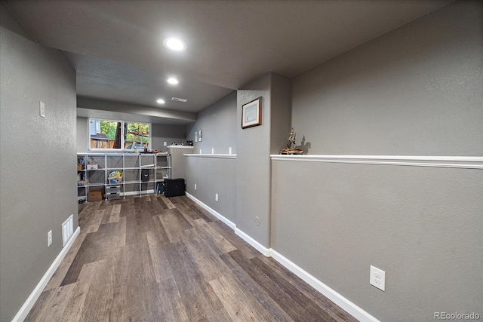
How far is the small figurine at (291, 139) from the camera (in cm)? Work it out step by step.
Edge pixels: (291, 128), (291, 154)
Actual size ~ 29.5 cm
Size in pixels = 154 - 128 = 26 px
Focal length ~ 170 px
Distance from the camera = focal length * actual size / size in pixels = 170 * 29.5 / 26 = 192.9 cm
